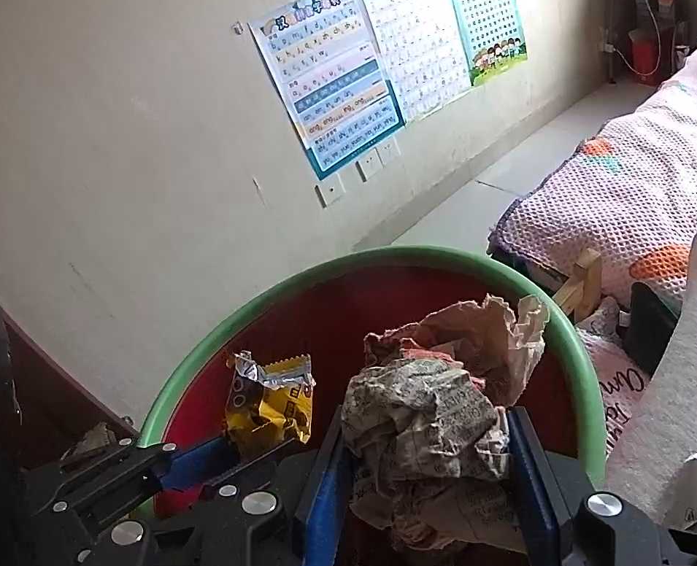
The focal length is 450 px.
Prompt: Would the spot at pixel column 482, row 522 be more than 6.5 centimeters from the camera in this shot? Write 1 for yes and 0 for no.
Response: 1

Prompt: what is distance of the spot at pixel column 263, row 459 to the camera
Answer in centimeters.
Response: 17 centimeters

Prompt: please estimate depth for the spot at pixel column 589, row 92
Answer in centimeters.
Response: 204 centimeters

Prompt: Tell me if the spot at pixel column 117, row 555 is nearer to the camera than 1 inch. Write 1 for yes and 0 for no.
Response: 0

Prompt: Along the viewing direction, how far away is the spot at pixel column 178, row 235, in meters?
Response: 1.21 meters

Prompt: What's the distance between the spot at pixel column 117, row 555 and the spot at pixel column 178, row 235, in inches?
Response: 49 inches

